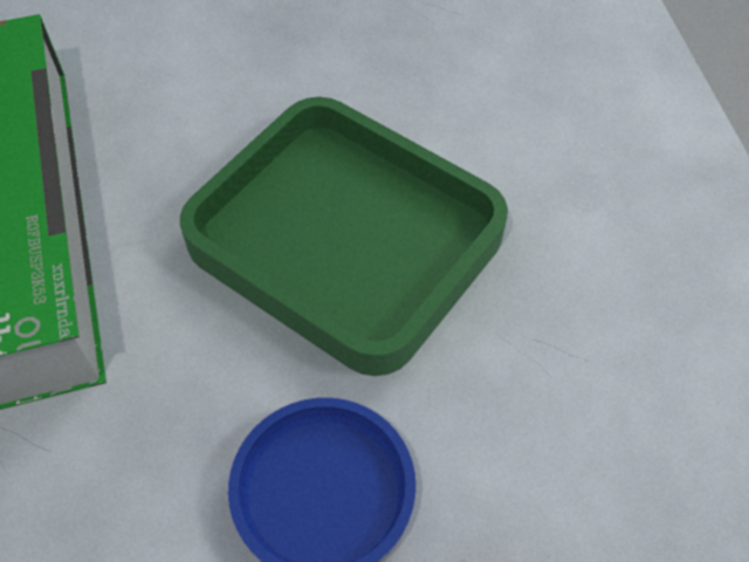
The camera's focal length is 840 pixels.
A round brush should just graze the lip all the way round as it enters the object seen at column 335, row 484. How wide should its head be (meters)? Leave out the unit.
0.049
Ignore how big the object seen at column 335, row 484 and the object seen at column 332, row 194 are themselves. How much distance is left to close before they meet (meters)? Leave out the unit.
0.014
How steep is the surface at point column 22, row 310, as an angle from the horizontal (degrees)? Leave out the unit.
0
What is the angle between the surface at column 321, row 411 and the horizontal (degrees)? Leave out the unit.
77
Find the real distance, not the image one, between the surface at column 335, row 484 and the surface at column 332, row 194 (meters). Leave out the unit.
0.110
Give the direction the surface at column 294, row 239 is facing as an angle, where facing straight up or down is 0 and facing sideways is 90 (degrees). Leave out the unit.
0
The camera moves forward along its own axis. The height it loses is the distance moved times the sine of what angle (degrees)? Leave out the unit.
57
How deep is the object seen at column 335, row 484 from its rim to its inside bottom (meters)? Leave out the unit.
0.007
